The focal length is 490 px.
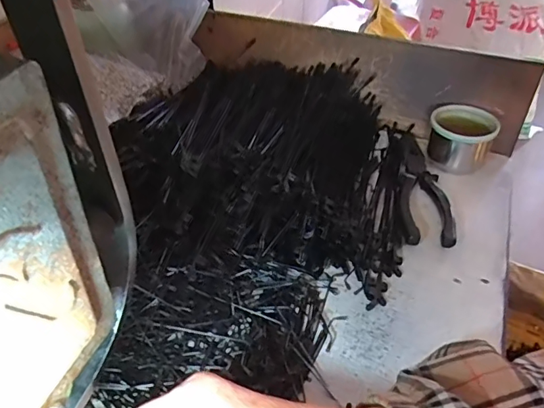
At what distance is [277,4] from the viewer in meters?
1.673

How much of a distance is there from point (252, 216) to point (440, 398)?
224mm

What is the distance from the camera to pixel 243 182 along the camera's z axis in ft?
1.459

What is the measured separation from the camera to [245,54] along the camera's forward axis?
642mm

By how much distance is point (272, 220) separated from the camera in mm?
432

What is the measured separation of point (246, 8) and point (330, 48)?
3.785ft

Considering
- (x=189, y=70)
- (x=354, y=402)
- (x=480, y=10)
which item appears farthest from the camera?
(x=480, y=10)

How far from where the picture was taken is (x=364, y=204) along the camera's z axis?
0.490 metres

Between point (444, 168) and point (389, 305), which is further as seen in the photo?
point (444, 168)

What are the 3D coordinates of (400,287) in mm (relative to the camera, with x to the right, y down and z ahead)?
(110, 71, 420)

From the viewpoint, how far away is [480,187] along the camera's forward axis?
0.535 m

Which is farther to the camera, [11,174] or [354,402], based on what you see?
[354,402]

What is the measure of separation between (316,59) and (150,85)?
202mm

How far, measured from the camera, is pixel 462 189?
52.6cm

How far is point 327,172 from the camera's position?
1.611 feet

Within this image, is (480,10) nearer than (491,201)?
No

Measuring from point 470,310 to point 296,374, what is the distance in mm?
159

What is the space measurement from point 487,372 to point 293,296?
16.8 cm

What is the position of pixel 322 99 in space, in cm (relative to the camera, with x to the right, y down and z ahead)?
(5.4, -11.1, 52.1)

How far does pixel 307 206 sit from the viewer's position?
0.434 m

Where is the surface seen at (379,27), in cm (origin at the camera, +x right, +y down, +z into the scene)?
(27.1, -44.3, 123.9)

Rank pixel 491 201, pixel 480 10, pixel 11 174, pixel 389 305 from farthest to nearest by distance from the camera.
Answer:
pixel 480 10 > pixel 491 201 > pixel 389 305 > pixel 11 174

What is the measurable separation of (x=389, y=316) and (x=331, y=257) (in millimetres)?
69
